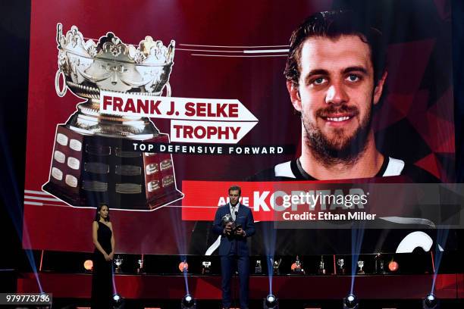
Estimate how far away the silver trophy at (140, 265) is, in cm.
833.6
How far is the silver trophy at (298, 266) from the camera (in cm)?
837.5
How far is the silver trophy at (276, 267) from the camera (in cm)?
839.1
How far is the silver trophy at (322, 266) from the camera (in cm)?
835.9
